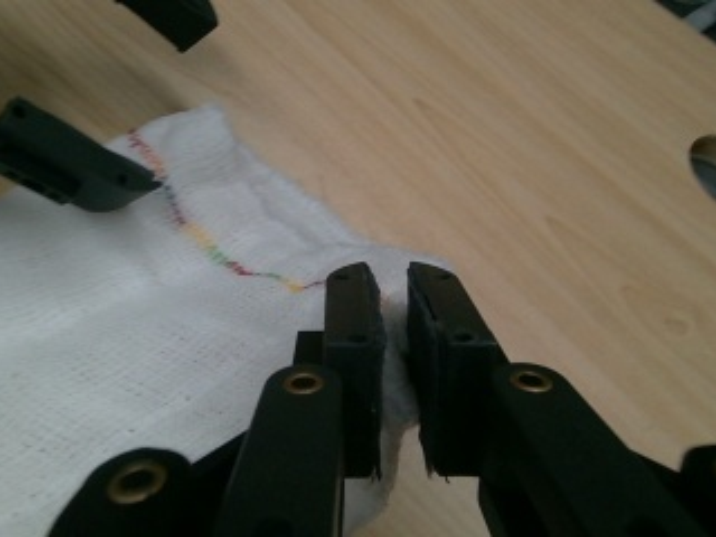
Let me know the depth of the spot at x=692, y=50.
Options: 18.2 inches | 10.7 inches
10.7 inches
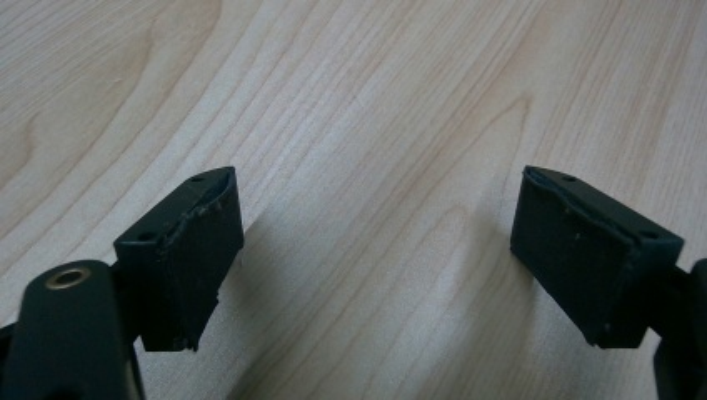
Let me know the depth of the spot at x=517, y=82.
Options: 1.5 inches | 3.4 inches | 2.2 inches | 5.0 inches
5.0 inches
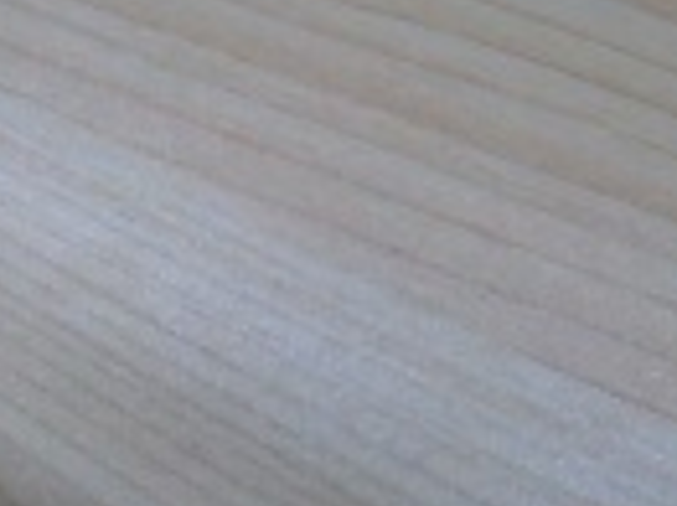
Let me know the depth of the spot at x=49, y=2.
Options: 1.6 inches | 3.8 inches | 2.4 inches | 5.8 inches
5.8 inches
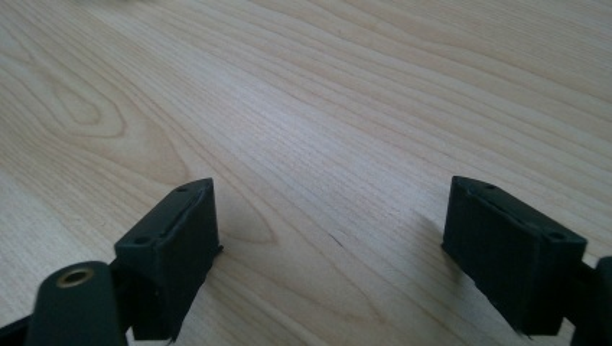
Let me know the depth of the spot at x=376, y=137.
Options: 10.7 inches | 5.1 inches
5.1 inches
